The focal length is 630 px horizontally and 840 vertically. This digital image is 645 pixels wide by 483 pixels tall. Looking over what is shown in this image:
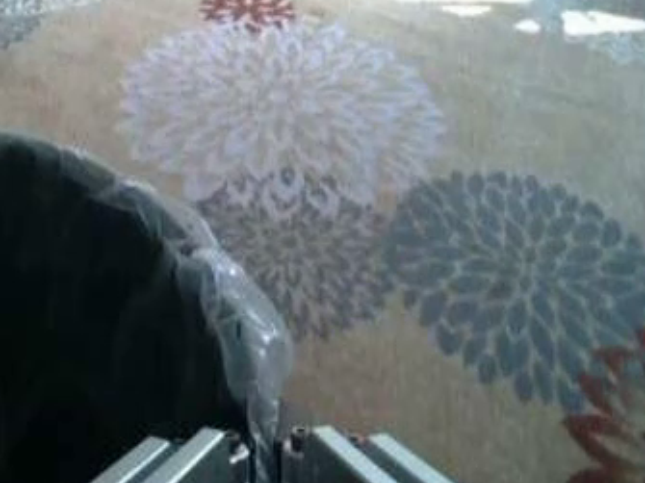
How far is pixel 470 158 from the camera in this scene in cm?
103.9

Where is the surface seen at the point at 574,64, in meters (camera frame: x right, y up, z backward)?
(0.485, 0.261, -1.315)

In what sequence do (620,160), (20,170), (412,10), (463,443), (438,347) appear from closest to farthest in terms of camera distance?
(20,170), (463,443), (438,347), (620,160), (412,10)

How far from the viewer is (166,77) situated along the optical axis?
1.120 metres

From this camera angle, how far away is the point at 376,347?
0.743m

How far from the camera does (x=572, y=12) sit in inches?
58.95

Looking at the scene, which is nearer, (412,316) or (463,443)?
(463,443)

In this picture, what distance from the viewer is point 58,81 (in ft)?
3.524

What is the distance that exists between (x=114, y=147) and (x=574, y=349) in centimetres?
66.6

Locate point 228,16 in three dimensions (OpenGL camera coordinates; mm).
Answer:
(-202, 362, -1323)

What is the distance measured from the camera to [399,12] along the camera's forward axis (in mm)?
1420

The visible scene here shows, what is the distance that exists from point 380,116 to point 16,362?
36.12 inches

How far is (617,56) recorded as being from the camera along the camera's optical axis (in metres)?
1.351

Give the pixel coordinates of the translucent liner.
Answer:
(239, 305)

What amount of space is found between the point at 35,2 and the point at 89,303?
126.6 cm

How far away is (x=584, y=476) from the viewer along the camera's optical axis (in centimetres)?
66.5

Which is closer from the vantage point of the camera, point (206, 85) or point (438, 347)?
point (438, 347)

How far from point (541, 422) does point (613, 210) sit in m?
0.378
